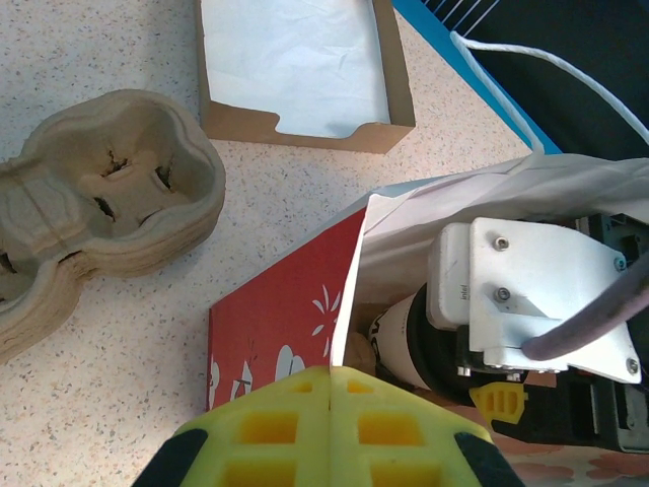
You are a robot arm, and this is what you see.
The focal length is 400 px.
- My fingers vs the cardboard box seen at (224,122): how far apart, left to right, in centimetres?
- Left: 9.4 centimetres
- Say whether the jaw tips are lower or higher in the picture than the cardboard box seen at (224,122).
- Lower
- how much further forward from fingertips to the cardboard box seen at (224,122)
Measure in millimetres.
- 286 millimetres
